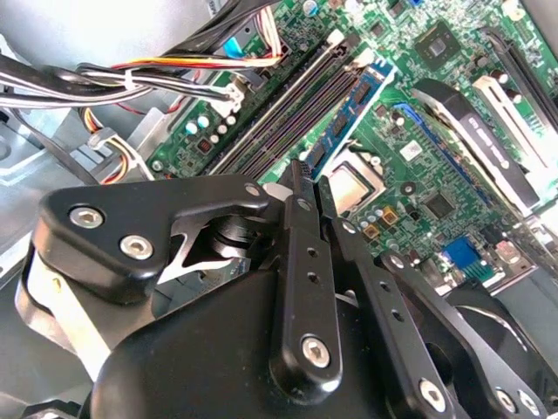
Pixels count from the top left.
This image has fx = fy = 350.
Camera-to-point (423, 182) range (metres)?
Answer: 0.262 metres
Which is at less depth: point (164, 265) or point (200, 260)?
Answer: point (164, 265)
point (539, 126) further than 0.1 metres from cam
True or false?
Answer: true
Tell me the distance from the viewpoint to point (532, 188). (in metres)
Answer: 0.185 metres
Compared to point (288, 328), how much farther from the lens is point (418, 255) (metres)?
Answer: 0.224 metres
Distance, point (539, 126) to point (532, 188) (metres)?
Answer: 0.072 metres
